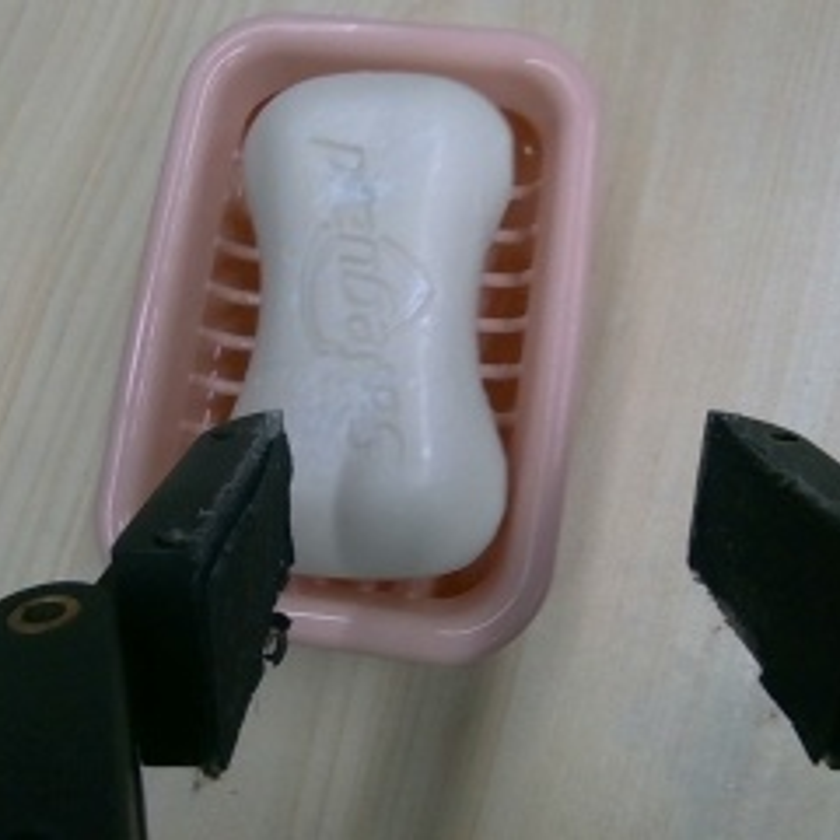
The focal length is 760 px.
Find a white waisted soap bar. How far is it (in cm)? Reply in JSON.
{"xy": [379, 155], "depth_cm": 13.0}
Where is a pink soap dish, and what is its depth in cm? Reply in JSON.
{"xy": [446, 621], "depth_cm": 13.4}
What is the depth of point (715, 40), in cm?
18.2
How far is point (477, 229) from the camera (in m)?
0.14
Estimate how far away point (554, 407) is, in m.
0.14
